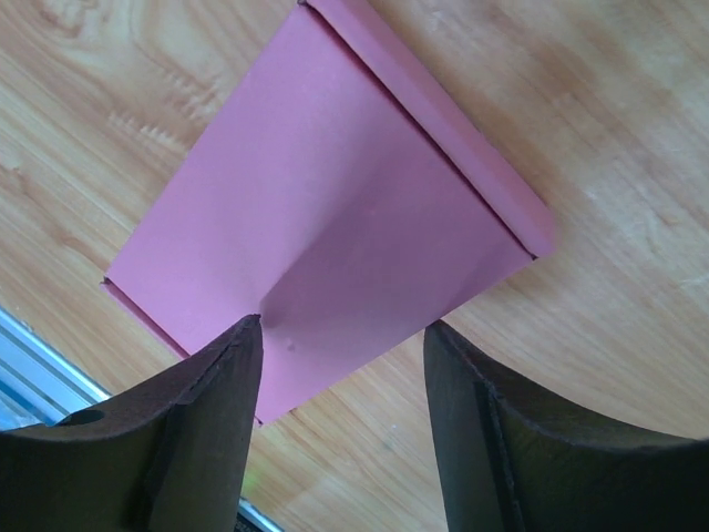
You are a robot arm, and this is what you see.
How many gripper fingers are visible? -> Two
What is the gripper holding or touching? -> Possibly touching the pink box
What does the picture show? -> Two dark gripper fingers are over a flat pink cardboard box on a light wood-grain surface, with a bluish metallic strip at the lower left.
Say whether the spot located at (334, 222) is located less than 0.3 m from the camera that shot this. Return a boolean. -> true
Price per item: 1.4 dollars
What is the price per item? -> 1.4 dollars
